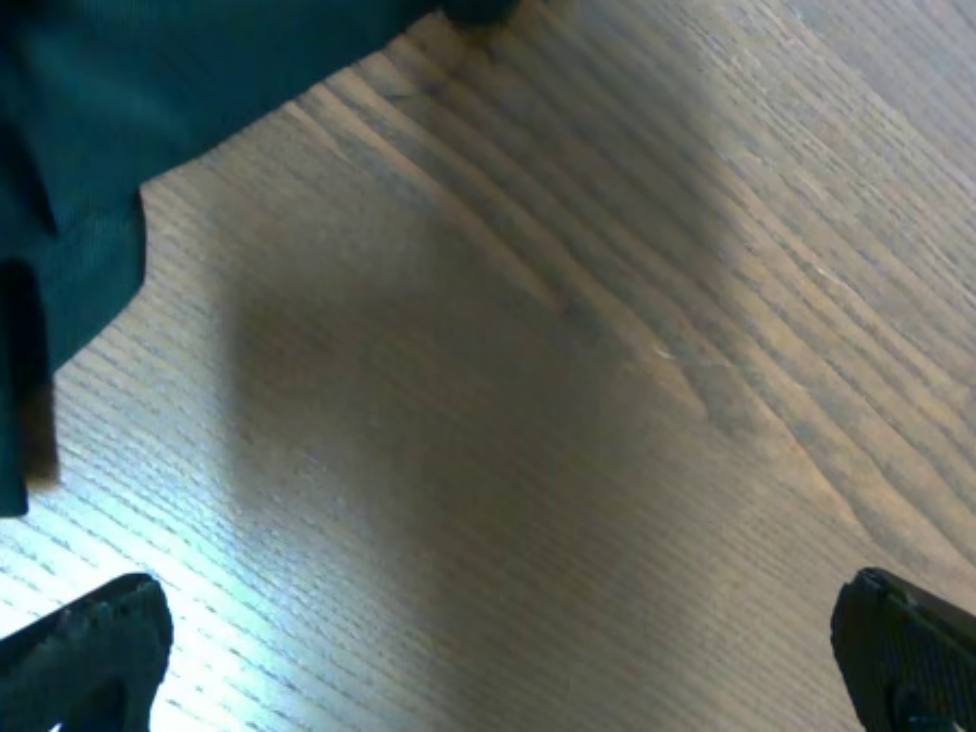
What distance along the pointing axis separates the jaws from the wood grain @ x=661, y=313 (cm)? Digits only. 13.9
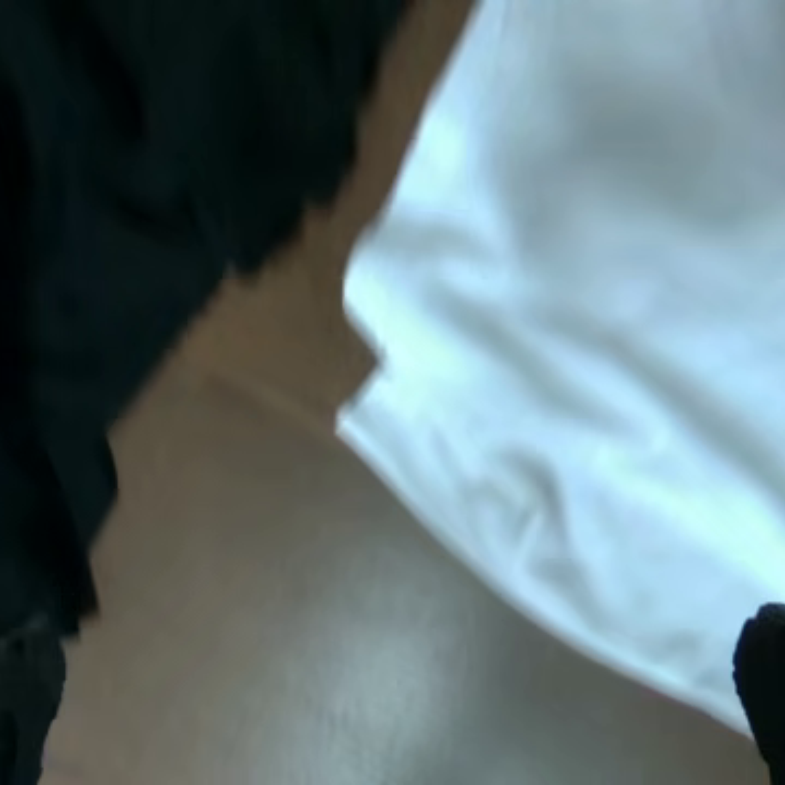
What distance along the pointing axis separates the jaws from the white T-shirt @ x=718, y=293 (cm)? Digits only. 17.9
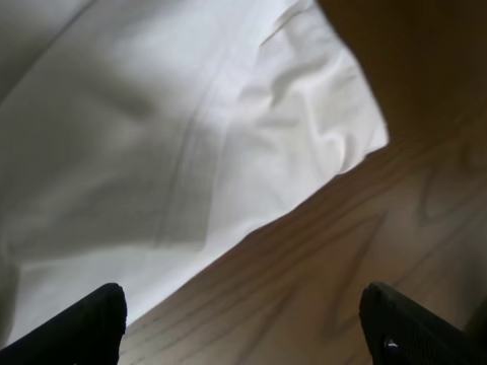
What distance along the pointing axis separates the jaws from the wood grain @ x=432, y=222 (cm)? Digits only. 19.1
